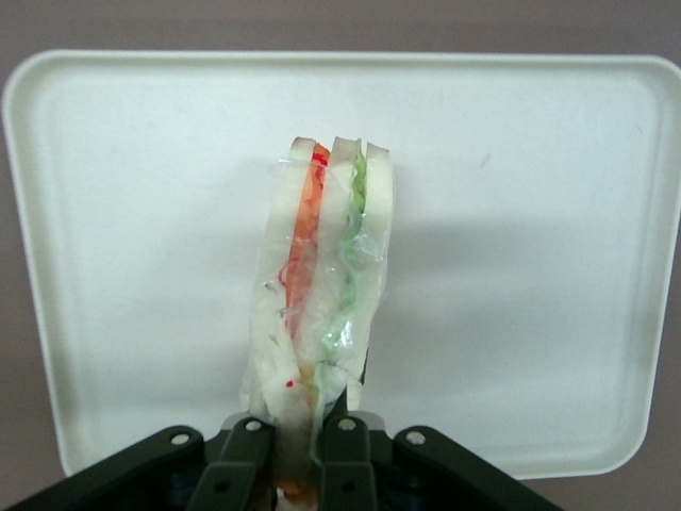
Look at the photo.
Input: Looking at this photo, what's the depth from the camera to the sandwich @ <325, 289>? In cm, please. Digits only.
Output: 12.8
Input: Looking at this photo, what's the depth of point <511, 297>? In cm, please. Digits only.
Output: 25.9
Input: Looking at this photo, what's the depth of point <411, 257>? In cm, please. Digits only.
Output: 25.0
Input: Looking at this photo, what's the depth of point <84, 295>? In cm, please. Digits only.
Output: 24.1
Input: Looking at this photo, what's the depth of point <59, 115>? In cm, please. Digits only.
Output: 22.1
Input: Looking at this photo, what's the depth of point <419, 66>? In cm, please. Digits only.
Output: 22.8
